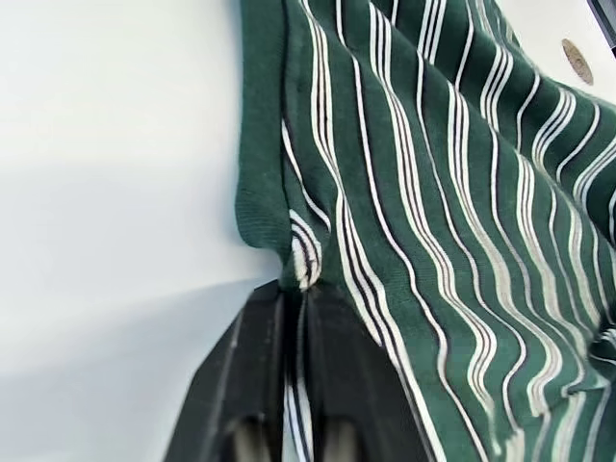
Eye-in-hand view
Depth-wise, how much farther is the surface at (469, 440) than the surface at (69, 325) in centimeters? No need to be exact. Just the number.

4

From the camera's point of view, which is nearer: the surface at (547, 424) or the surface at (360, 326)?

surface at (360, 326)

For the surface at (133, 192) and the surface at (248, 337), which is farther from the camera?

surface at (133, 192)

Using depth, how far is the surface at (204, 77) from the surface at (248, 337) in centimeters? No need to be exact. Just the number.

10

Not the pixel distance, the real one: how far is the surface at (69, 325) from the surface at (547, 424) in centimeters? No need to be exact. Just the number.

21

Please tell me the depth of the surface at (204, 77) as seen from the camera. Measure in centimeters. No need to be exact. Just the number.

11

